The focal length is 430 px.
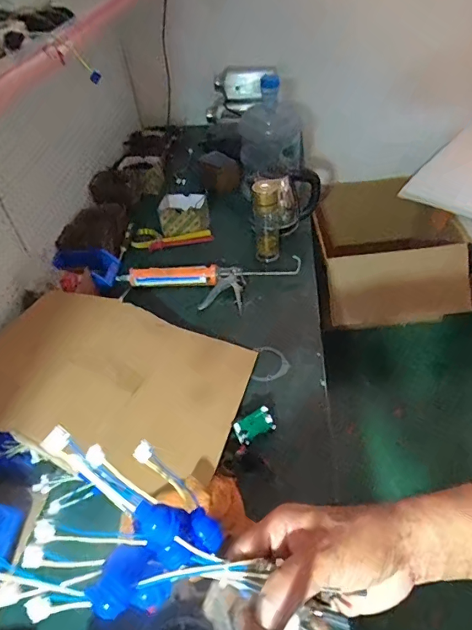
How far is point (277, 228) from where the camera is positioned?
1.292 metres

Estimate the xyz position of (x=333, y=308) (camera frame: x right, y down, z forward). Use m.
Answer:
(0.416, -0.029, 1.841)

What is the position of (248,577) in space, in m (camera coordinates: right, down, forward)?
(0.009, 0.188, 0.309)

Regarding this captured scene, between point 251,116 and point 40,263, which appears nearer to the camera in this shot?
point 40,263

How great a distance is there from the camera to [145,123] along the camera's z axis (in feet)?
6.519

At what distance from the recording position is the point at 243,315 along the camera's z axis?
1162mm

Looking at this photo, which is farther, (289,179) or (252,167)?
(252,167)

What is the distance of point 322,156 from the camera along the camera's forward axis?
92.91 inches

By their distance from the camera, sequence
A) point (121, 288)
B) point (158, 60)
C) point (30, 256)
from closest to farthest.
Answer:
point (30, 256), point (121, 288), point (158, 60)

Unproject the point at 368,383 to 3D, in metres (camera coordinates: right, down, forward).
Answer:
(0.571, 0.293, 1.866)

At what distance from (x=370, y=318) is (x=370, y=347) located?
0.420ft

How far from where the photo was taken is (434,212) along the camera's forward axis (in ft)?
6.843

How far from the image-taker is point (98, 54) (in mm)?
1784

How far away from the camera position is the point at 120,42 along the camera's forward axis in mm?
1704

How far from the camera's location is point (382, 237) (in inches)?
95.16

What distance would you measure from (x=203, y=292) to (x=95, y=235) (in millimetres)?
383

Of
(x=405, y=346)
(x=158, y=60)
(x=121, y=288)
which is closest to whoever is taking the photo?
(x=121, y=288)

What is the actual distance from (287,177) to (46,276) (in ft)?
2.395

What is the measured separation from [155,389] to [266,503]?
317 millimetres

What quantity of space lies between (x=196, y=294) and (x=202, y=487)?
0.638 metres

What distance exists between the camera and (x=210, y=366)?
987mm

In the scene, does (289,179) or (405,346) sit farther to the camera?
(405,346)

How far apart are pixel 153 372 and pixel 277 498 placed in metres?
0.361
